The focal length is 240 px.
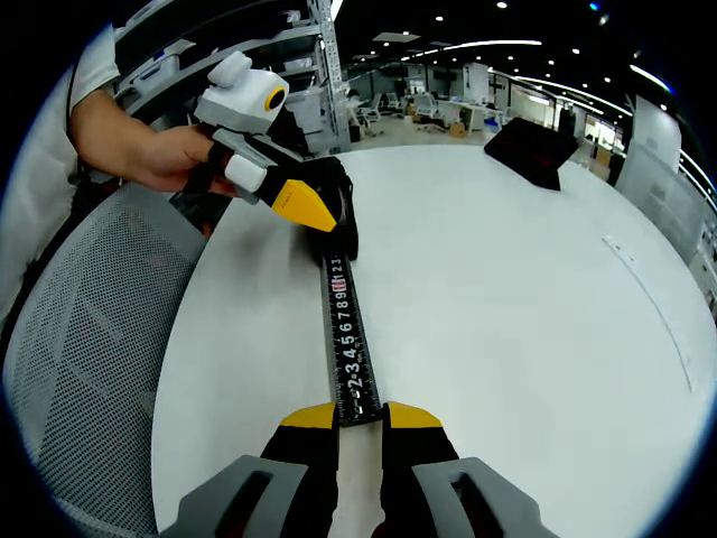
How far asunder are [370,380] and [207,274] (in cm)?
21.3

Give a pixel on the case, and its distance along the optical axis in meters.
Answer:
(337, 206), 0.195 meters

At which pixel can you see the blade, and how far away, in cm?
(345, 349), 13.6 cm

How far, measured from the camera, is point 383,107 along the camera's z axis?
3877mm

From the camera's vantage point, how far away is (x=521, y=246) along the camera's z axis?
0.211 meters

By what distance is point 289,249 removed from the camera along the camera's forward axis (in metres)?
0.234

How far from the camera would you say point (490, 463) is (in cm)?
9.4

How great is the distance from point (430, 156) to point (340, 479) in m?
0.493

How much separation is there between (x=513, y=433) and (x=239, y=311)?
0.745ft

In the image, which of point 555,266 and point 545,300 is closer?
point 545,300

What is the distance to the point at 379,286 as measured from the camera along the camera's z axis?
19.1 cm

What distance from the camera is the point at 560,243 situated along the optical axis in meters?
0.211

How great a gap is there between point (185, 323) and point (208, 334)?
0.039 meters

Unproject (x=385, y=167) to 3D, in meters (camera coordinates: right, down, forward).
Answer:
(0.042, -0.200, 0.365)

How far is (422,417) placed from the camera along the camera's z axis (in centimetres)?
8.9

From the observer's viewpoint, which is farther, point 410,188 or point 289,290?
point 410,188

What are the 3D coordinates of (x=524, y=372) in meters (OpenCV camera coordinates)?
(0.113, 0.060, 0.128)

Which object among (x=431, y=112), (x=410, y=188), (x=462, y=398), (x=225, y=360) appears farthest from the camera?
(x=431, y=112)

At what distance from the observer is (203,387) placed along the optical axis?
0.454 ft
